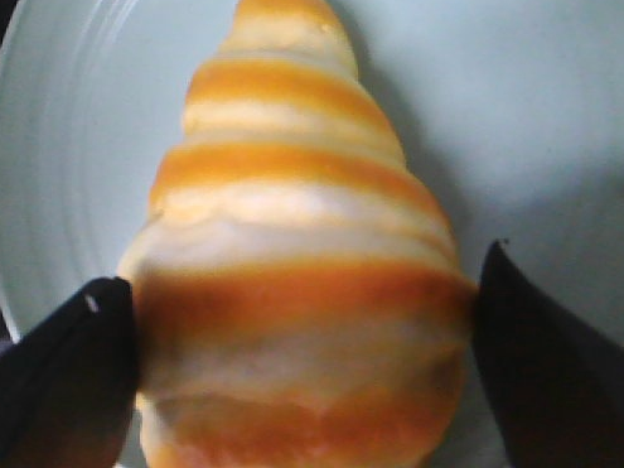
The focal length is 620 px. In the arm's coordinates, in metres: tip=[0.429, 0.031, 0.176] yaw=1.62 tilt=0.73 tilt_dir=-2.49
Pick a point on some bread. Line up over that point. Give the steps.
Bread: at (300, 279)
Where the gripper would land: (305, 321)
Error right in the image ~ 0.003 m
Error up in the image ~ 0.007 m
Image right, in the arm's axes = (cos(yaw), sin(yaw)) = (cos(1.62), sin(1.62)) = (-0.049, 0.999)
Image up, in the arm's axes = (-sin(yaw), cos(yaw)) = (-0.999, -0.049)
Move = error right * image right + error up * image up = 0.003 * (-0.049, 0.999) + 0.007 * (-0.999, -0.049) = (-0.007, 0.003) m
Goal = tip + move = (0.429, 0.031) + (-0.007, 0.003) = (0.422, 0.034) m
Length of the move = sqrt((-0.007)**2 + 0.003**2) = 0.008 m
Already lined up (within 0.02 m)? 0.008 < 0.02, so yes
